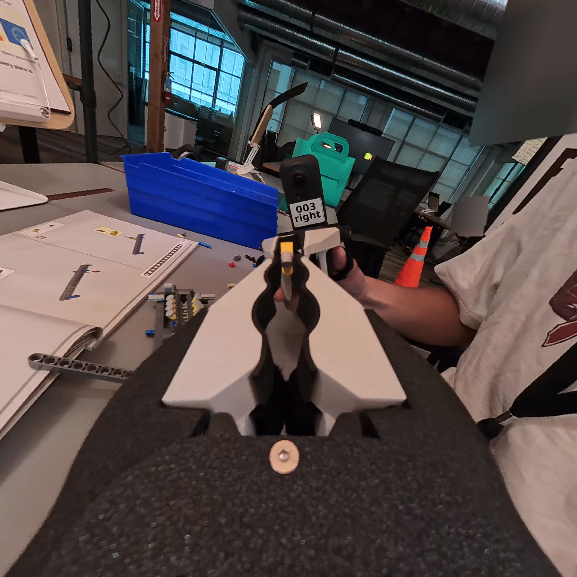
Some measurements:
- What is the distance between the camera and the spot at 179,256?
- 38.9 centimeters
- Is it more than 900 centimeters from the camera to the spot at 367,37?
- no
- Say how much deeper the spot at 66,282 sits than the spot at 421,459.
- 21.6 centimeters
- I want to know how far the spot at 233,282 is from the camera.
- 37.9 centimeters
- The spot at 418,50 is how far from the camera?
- 378.9 centimeters
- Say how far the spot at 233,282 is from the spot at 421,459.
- 35.1 centimeters
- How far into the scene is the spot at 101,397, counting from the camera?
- 18.4 centimeters
